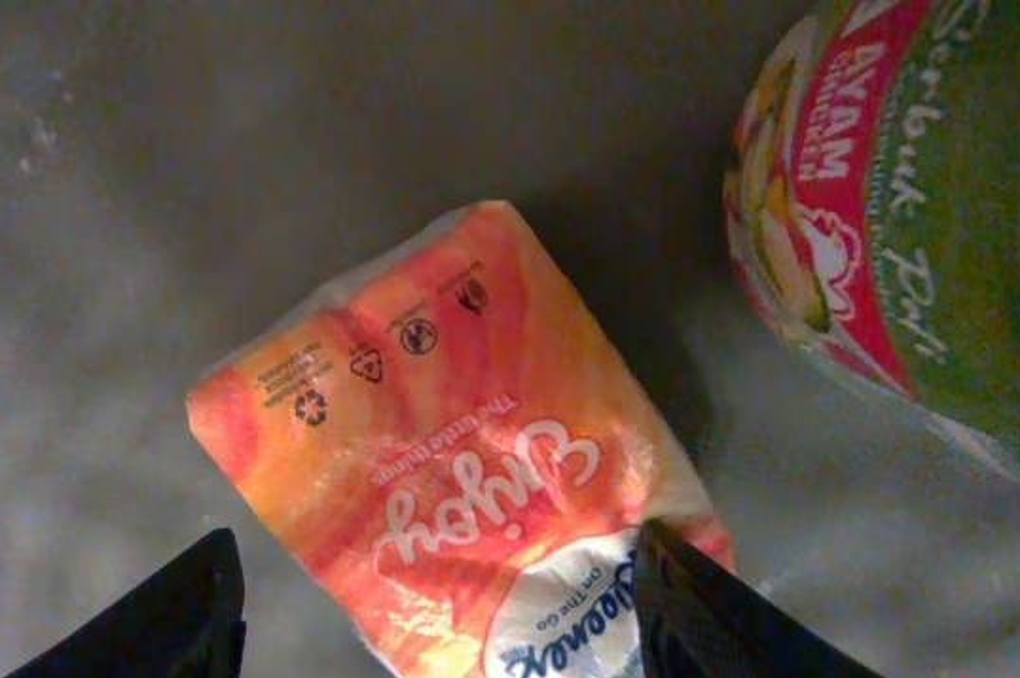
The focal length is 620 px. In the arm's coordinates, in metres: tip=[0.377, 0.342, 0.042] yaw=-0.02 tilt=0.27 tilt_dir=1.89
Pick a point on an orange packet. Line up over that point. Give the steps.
Orange packet: at (429, 427)
Where the gripper would land: (435, 559)
Error right in the image ~ 0.000 m
Error up in the image ~ 0.024 m
Image right, in the arm's axes = (cos(yaw), sin(yaw)) = (cos(-0.02), sin(-0.02)) = (1.000, -0.020)
Image up, in the arm's axes = (-sin(yaw), cos(yaw)) = (0.020, 1.000)
Move = error right * image right + error up * image up = 0.000 * (1.000, -0.020) + 0.024 * (0.020, 1.000) = (0.000, 0.024) m
New position = tip + move = (0.377, 0.342) + (0.000, 0.024) = (0.377, 0.366) m
Length of the move = sqrt(0.000**2 + 0.024**2) = 0.024 m
Lined up before moving (within 0.02 m)? 0.024 >= 0.02, so no
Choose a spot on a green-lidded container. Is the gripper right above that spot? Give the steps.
Green-lidded container: at (888, 169)
Where the gripper would land: (435, 559)
Error right in the image ~ 0.043 m
Error up in the image ~ 0.057 m
Image right, in the arm's axes = (cos(yaw), sin(yaw)) = (cos(-0.02), sin(-0.02)) = (1.000, -0.020)
Image up, in the arm's axes = (-sin(yaw), cos(yaw)) = (0.020, 1.000)
Move = error right * image right + error up * image up = 0.043 * (1.000, -0.020) + 0.057 * (0.020, 1.000) = (0.044, 0.056) m
New position = tip + move = (0.377, 0.342) + (0.044, 0.056) = (0.421, 0.398) m
Length of the move = sqrt(0.044**2 + 0.056**2) = 0.071 m
Lined up (within 0.02 m)? 0.071 >= 0.02, so no
